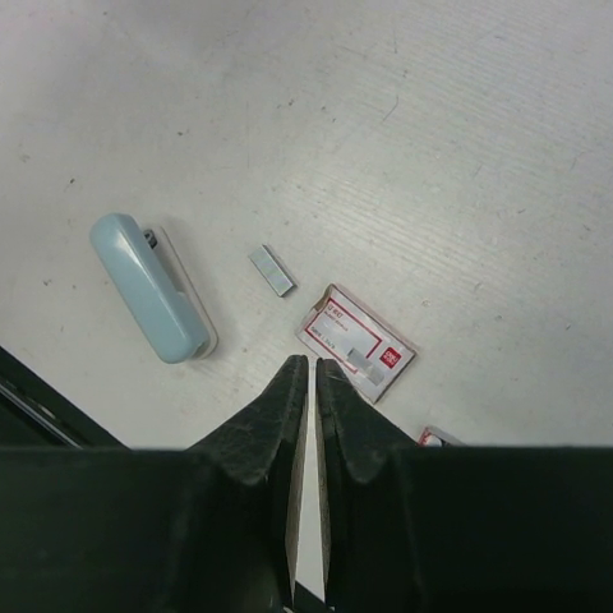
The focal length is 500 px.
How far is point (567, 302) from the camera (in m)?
0.283
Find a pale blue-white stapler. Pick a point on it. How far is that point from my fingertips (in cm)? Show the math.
Where the fingertips would meet: at (310, 368), depth ≈ 14.9 cm
Pale blue-white stapler: at (142, 264), depth ≈ 31.0 cm
Forward = object depth - fingertip depth = 31.0 - 14.9 = 16.1 cm
Right of the fingertips ≈ -10.7 cm
Down from the fingertips ≈ -4.3 cm
Total distance = √(forward² + right² + down²) = √(16.1² + (-10.7)² + (-4.3)²) = 19.8 cm
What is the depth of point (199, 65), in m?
0.361
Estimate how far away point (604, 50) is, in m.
0.287
